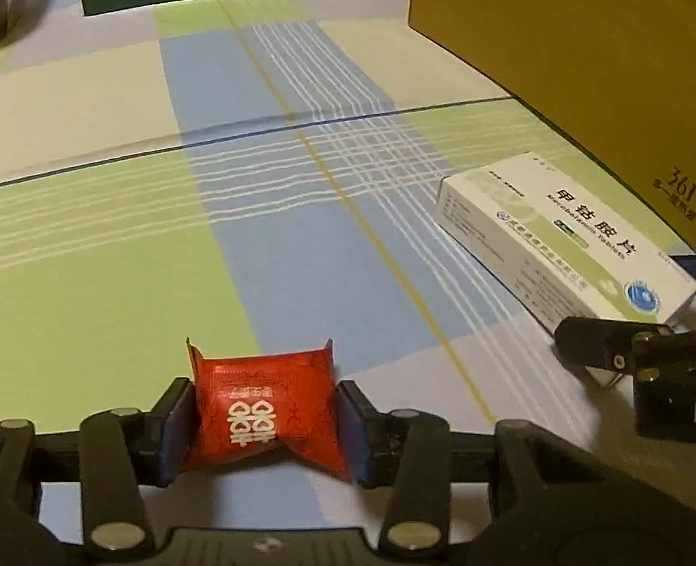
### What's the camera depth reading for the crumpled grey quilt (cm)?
not found

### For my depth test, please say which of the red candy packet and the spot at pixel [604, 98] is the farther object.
spot at pixel [604, 98]

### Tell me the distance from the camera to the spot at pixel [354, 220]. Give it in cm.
24.6

